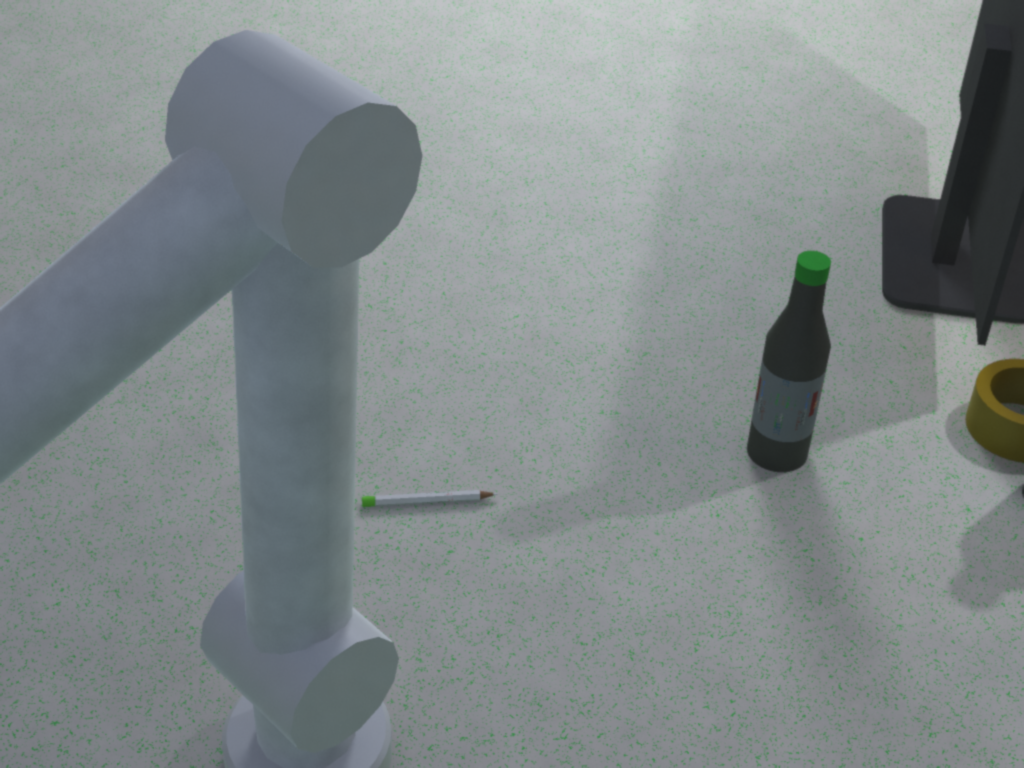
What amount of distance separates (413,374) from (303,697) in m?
0.562

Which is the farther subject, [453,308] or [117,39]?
[117,39]

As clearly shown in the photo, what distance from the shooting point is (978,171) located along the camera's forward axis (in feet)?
5.438

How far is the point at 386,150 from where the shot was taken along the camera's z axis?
85.3 cm

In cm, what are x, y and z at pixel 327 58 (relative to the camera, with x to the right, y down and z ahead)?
(-25.0, -44.0, 207.9)

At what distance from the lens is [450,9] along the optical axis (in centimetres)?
219.8

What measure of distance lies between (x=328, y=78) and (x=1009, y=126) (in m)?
0.909

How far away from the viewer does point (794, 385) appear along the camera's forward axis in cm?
141.4

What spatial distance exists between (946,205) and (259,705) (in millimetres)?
982

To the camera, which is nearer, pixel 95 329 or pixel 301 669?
pixel 95 329

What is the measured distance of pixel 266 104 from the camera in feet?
2.724

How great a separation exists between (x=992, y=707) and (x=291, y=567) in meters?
0.618

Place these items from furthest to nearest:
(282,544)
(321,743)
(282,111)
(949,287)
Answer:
(949,287), (321,743), (282,544), (282,111)

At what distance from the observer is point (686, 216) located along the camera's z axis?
1816mm

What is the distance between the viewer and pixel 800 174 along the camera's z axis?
74.53 inches

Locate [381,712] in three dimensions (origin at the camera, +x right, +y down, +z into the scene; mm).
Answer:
(-103, 259, 1212)

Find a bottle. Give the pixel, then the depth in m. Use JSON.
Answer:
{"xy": [792, 372], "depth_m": 1.405}

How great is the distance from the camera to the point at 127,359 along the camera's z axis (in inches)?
34.49
